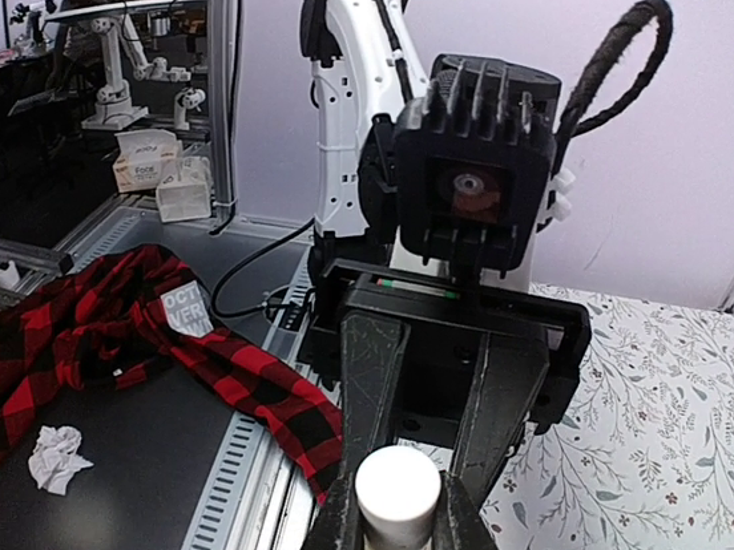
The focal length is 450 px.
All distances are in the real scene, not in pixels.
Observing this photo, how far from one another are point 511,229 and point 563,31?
599 mm

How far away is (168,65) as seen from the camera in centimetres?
102.0

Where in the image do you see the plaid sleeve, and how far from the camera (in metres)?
[238, 381], 0.478 metres

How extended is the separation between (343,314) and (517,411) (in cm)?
6.3

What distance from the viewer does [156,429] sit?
17.42 inches

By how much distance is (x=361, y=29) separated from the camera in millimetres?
330

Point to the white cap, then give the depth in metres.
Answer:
[398, 492], 0.074 metres

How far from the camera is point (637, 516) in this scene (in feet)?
1.282

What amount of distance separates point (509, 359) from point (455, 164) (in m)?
0.063

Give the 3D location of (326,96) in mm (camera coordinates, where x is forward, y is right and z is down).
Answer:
(438, -43, -182)

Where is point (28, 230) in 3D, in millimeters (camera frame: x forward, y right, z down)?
(2019, -1872, -231)

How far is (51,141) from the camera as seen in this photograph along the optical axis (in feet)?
8.294

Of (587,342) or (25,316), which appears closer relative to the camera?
(587,342)

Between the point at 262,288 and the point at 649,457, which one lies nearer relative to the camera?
the point at 649,457

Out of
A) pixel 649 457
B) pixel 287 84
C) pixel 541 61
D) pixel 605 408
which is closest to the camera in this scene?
pixel 649 457

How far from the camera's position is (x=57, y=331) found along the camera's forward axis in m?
0.468

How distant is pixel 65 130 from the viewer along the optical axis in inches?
103.97

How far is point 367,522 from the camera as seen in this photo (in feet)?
0.253

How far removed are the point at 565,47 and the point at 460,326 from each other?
59.6 cm
